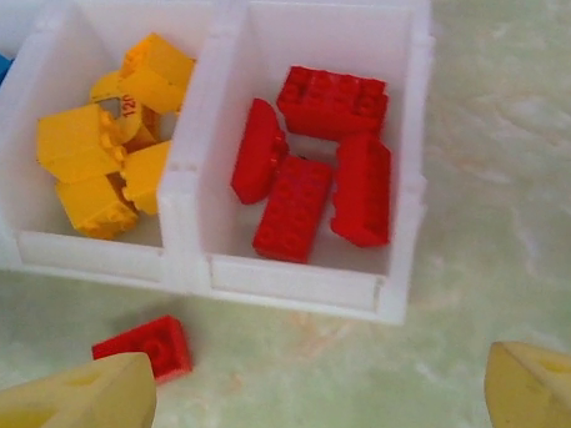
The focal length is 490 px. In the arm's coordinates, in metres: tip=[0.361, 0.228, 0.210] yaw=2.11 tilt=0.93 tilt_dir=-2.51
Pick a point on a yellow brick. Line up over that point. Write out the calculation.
Yellow brick: at (79, 147)
Where the gripper would land: (365, 415)
Offset right in the picture ≈ -0.152 m
Offset up in the picture ≈ 0.143 m
Picture right, in the arm's axes = (cos(yaw), sin(yaw)) = (cos(2.11), sin(2.11)) = (-0.513, 0.858)
Picture up, in the arm's axes = (-sin(yaw), cos(yaw)) = (-0.858, -0.513)
Move = offset right × picture right + offset up × picture up = -0.152 × (-0.513, 0.858) + 0.143 × (-0.858, -0.513) = (-0.045, -0.204) m
New position = tip + move = (0.361, 0.228) + (-0.045, -0.204) = (0.316, 0.024) m
Length of the move = √((-0.045)² + (-0.204)²) = 0.209 m
Lined up before moving (within 0.02 m)? 0.209 ≥ 0.02, so no
